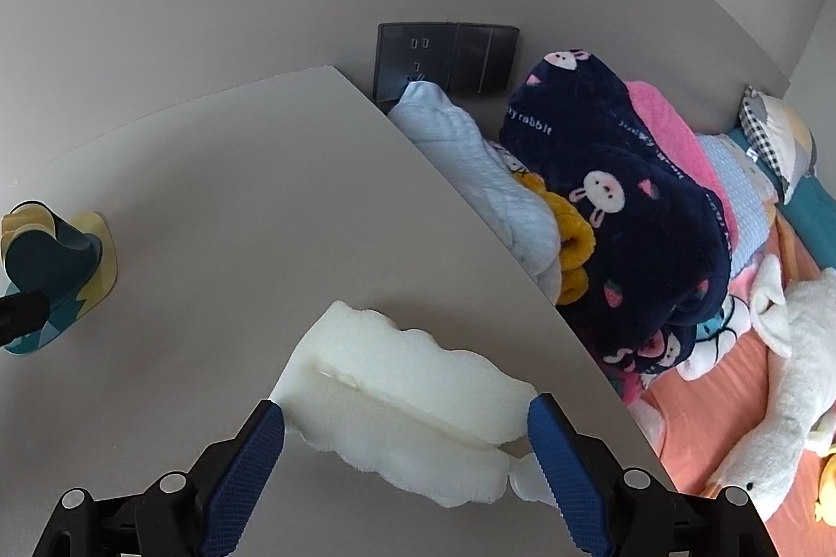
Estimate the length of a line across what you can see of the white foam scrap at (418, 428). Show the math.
Physical size ≈ 4.8 cm
Edge pixels: (394, 486), (452, 350)
Size in the image = √((452 − 394)² + (486 − 350)²) = 148 px
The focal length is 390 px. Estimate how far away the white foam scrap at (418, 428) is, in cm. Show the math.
Depth = focal length × physical size ÷ size in the image = 390 × 4.8 ÷ 148 = 12.6 cm
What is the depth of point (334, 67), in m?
0.293
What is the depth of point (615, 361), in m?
0.315
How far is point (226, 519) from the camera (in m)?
0.071
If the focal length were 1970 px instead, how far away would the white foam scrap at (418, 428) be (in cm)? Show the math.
Depth = focal length × physical size ÷ size in the image = 1970 × 4.8 ÷ 148 = 63.9 cm
